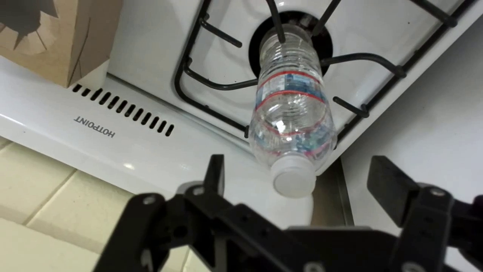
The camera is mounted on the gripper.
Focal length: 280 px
In this photo, which way must the cap near (292, 169) travel vertically to reach the burner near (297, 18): up or down? up
Across the image, toward the grate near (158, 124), which way does the label need to go? Left or right? left
If the grate were slid to the burner, which way would it move in the image, down or up? up
Toward the label, does the burner need to move up or down in the image? down
To reach the grate, which way would the cap near (292, 169) need to slide across the image, right or left? left
So to get the grate to the label, are we moving it closer to the camera or farther from the camera? closer
